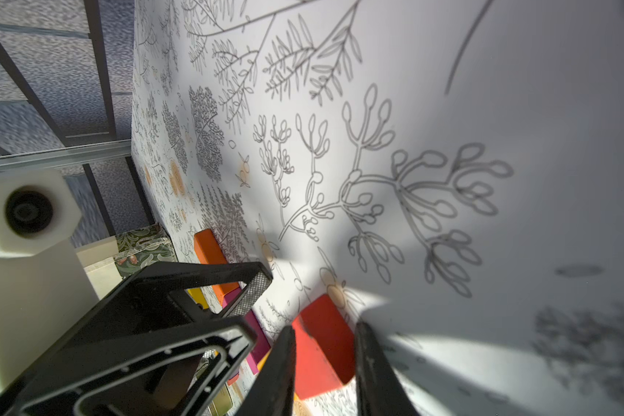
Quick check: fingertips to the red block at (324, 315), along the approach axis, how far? Around 0.7 cm
